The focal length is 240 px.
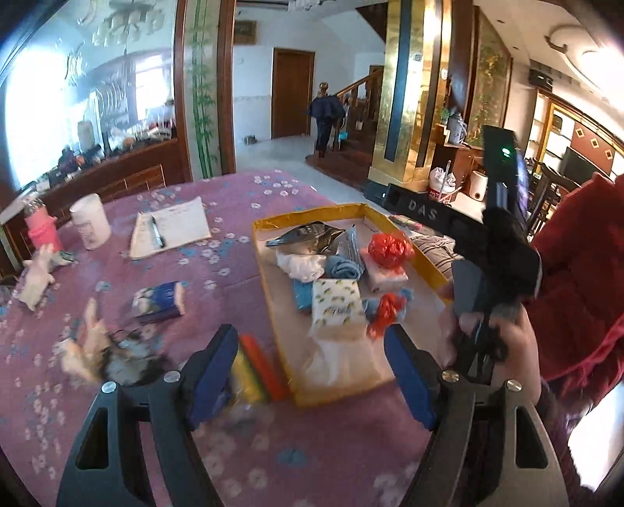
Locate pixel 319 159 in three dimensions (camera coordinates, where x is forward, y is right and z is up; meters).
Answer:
(3.093, 0.122, 1.430)

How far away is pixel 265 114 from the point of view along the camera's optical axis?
13.078 feet

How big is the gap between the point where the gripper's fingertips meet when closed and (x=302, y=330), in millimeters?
159

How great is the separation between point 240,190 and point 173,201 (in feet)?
0.604

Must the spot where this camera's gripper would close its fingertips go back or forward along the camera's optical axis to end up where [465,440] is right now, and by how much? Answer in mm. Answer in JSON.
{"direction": "back", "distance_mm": 87}

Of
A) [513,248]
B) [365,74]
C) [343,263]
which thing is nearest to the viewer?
[513,248]

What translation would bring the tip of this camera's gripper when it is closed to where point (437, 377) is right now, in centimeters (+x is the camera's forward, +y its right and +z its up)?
(-5.7, 4.8, -0.8)

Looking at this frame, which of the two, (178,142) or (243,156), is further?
(243,156)

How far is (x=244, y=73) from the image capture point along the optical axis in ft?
10.610

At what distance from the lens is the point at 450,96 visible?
203.1cm

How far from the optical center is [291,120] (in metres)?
4.343

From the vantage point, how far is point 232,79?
3.007ft

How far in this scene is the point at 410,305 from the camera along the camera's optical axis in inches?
12.09

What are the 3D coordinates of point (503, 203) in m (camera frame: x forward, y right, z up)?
(0.118, 0.128, 0.040)

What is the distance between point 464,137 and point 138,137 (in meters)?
2.801

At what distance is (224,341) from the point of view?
10.3 cm

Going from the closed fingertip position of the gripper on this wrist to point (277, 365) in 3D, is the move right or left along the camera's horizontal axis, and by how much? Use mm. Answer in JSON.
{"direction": "left", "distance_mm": 37}

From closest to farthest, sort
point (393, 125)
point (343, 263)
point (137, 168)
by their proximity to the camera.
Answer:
1. point (343, 263)
2. point (137, 168)
3. point (393, 125)

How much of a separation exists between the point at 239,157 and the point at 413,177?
2613 millimetres

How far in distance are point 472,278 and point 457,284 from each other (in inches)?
0.57

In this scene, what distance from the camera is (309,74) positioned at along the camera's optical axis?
3.843m

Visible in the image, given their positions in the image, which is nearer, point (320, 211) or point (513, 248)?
point (513, 248)

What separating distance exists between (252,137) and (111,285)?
14.820ft

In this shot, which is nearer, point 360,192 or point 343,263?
point 343,263

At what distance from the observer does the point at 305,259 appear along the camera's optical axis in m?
0.319

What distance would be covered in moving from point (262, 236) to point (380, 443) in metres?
0.358

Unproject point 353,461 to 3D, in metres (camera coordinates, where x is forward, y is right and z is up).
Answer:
(0.165, 0.039, -0.185)
